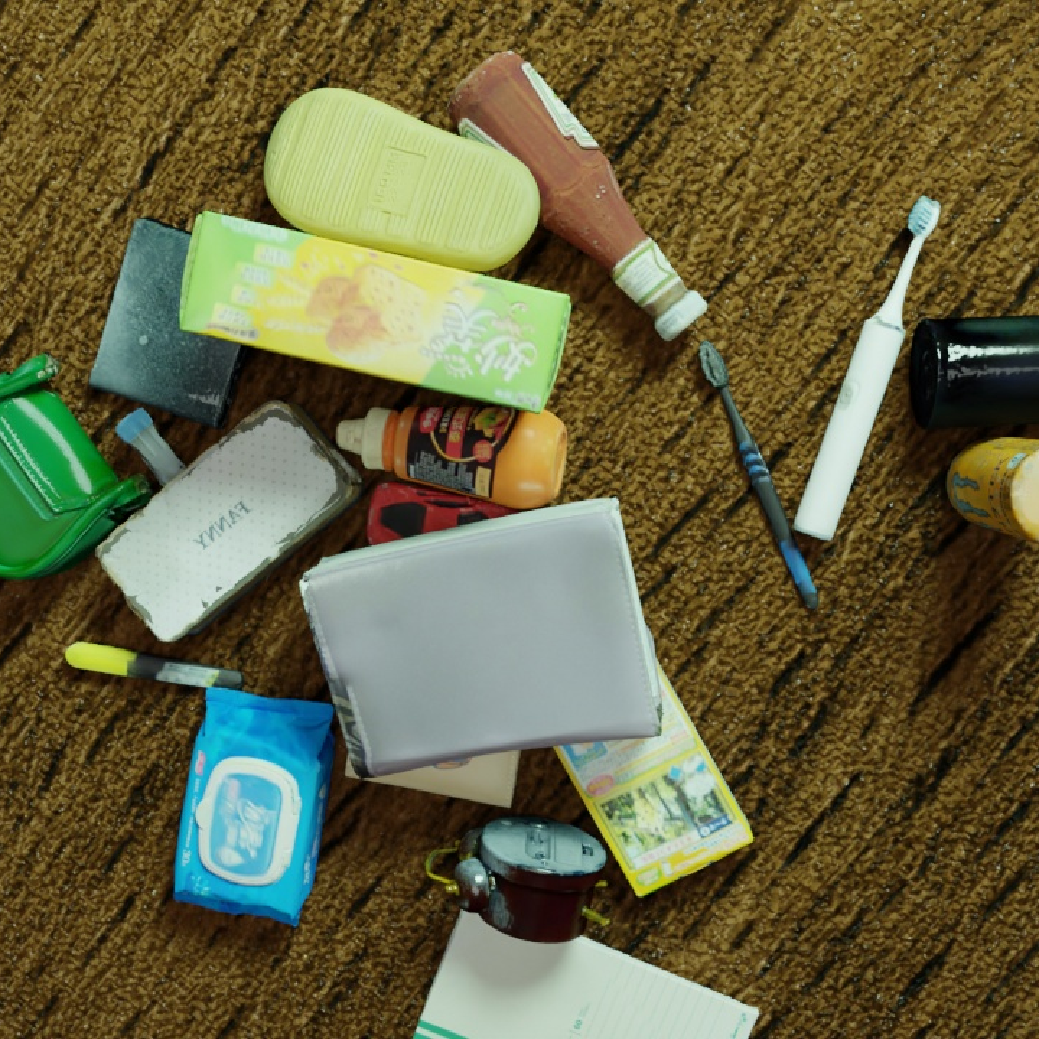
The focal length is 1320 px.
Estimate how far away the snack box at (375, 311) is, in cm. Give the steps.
Opposite edges: (183, 269), (562, 358)
Actual span across the line of sight ≈ 23.2 cm
Span in pixels = √((562 − 183)² + (358 − 269)²) = 389 px
Depth = focal length × actual span ÷ span in pixels = 1320 × 23.2 ÷ 389 = 78.7 cm
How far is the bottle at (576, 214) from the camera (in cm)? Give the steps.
Opposite edges: (471, 72), (695, 320)
Actual span across the line of sight ≈ 21.0 cm
Span in pixels = √((695 − 471)² + (320 − 72)²) = 334 px
Depth = focal length × actual span ÷ span in pixels = 1320 × 21.0 ÷ 334 = 83.0 cm
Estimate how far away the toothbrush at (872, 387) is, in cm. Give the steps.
Opposite edges: (931, 198), (809, 537)
Actual span across the line of sight ≈ 22.7 cm
Span in pixels = √((931 − 809)² + (537 − 198)²) = 360 px
Depth = focal length × actual span ÷ span in pixels = 1320 × 22.7 ÷ 360 = 83.2 cm
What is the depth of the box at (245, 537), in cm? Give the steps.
Opposite edges: (126, 602), (324, 436)
Actual span across the line of sight ≈ 17.1 cm
Span in pixels = √((324 − 126)² + (602 − 436)²) = 258 px
Depth = focal length × actual span ÷ span in pixels = 1320 × 17.1 ÷ 258 = 87.5 cm
